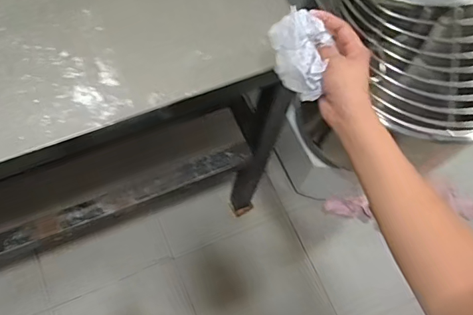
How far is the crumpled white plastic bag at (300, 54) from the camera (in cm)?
53.2
